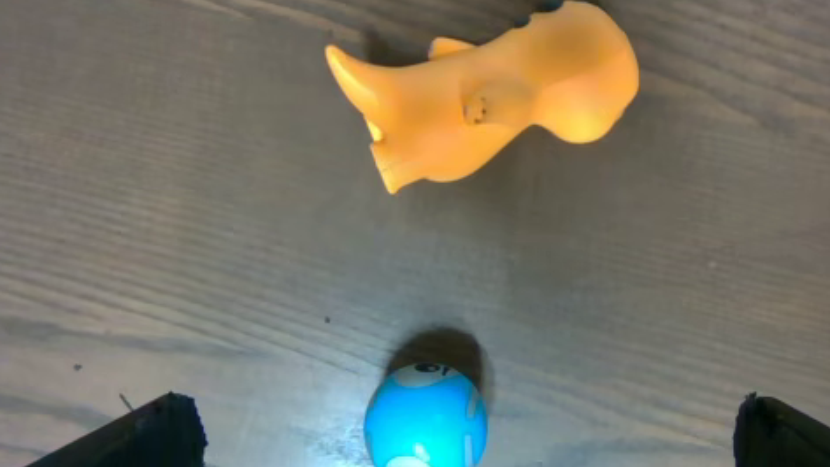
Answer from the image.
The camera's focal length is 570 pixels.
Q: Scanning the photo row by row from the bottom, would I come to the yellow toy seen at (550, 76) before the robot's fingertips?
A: No.
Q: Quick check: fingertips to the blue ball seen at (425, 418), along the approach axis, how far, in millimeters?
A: I'd say 118 millimeters.
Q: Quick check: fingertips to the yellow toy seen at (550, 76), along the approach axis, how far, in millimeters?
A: I'd say 195 millimeters.
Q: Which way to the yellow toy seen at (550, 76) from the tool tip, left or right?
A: Right.
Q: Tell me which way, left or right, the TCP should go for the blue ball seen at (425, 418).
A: Looks like left.
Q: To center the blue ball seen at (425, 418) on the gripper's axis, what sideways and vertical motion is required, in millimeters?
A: It's 16 millimeters left and 115 millimeters down.
